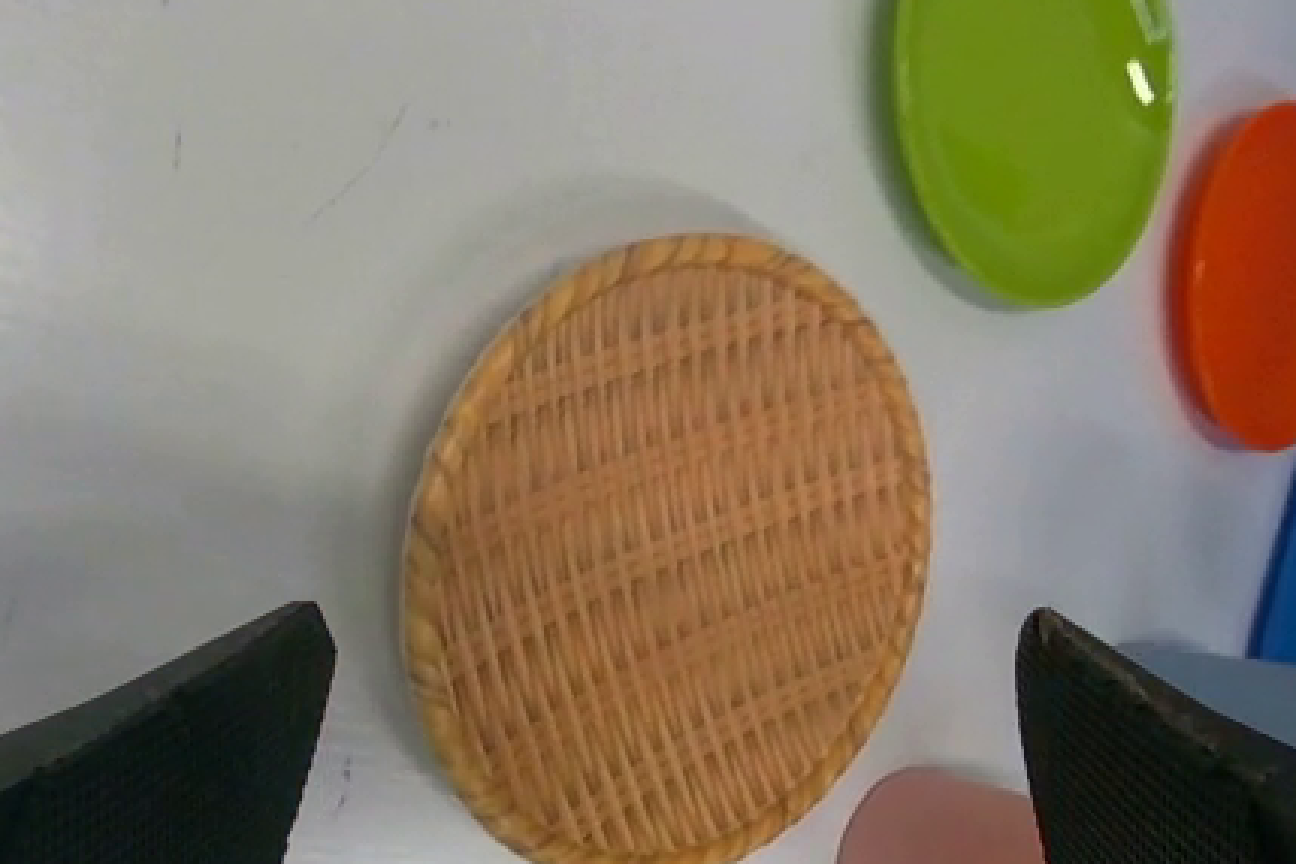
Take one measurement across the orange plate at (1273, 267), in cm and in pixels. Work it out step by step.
Actual size ≈ 14.6 cm
Edge pixels: (1270, 107), (1270, 448)
Size in the image = 448 - 107 = 341 px
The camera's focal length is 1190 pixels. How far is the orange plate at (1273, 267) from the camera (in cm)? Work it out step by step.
Depth = focal length · actual size / size in the image = 1190 · 14.6 / 341 = 51.0 cm
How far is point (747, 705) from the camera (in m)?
0.349
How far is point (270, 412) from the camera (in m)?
0.264
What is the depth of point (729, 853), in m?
0.339
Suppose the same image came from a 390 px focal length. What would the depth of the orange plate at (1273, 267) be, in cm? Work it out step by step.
Depth = focal length · actual size / size in the image = 390 · 14.6 / 341 = 16.7 cm
